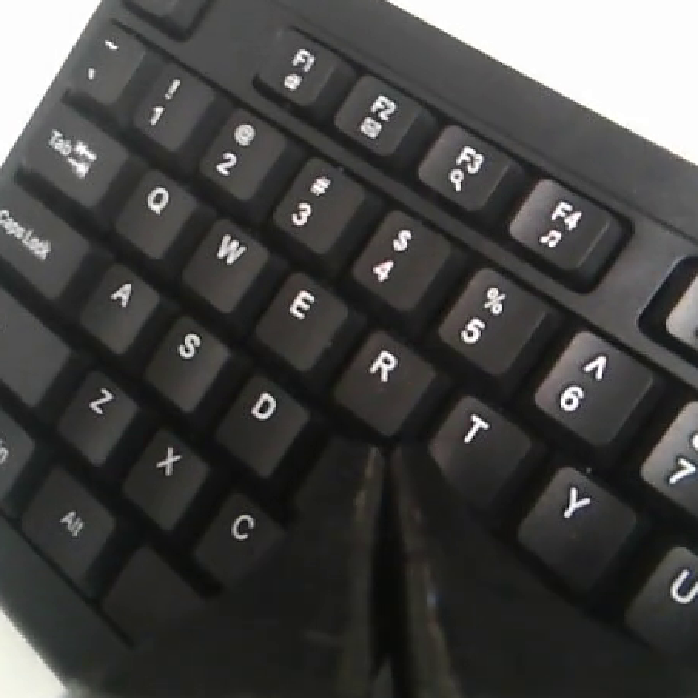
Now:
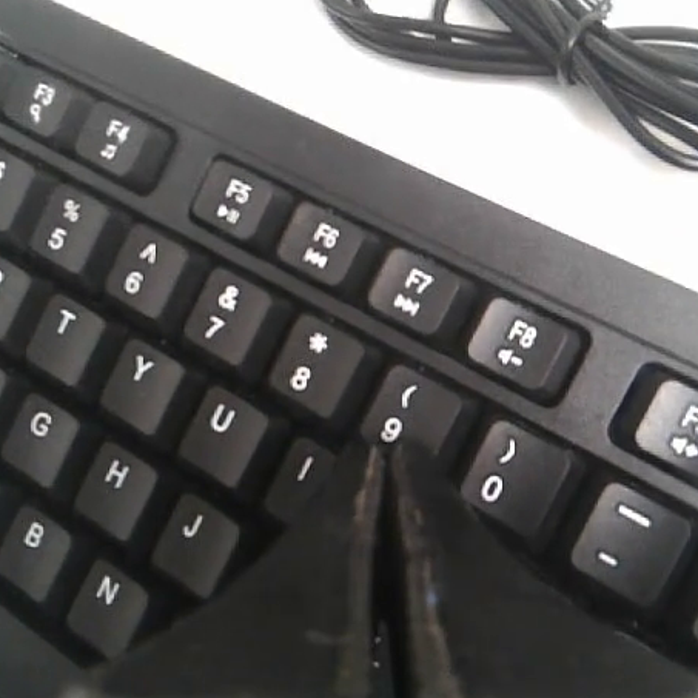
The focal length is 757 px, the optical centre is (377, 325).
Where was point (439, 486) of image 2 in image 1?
on the gripper
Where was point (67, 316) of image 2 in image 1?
[477, 424]
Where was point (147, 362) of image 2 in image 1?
[582, 498]
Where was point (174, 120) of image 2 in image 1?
[633, 211]
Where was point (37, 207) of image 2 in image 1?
[446, 289]
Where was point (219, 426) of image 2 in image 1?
[681, 596]
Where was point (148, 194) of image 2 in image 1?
[588, 293]
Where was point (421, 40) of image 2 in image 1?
out of view
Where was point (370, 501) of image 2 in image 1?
on the gripper
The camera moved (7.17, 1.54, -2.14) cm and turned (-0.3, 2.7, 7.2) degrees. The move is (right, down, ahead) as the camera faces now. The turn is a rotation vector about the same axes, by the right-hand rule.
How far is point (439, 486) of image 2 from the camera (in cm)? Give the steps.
Same point in image 1: it moves with the camera, so can't triangulate
Estimated depth ≈ 10.0 cm
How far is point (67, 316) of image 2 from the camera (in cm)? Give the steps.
Same point in image 1: (477, 424)
Lens distortion: small
With the camera's turn undone = (477, 424) rotated by (0.3, -2.7, -7.2) degrees = (452, 408)
Parallax in x = 452 - 67 = 385 px
Pixels from centre = 452 - 377 = 75 px
Depth = (focal length * move right - pixels from centre * move ahead) / parallax = (757 * 7.17 - 75 * (-2.14)) / 385 = (5427.69 - (-160.5)) / 385 = 5588.19 / 385 = 14.5 cm
